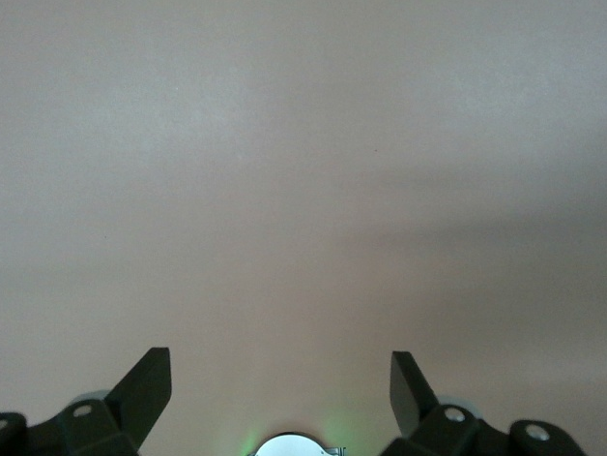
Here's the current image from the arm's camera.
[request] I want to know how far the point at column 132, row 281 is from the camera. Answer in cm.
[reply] Maybe 63.4 cm.
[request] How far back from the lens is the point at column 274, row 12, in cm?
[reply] I'd say 54.1 cm.
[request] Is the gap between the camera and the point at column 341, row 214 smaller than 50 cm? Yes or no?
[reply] no
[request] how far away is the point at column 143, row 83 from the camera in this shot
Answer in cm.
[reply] That's 56.4 cm.
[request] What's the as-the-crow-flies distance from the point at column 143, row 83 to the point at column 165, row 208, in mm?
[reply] It's about 192 mm.
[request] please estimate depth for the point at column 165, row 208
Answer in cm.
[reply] About 60.6 cm.
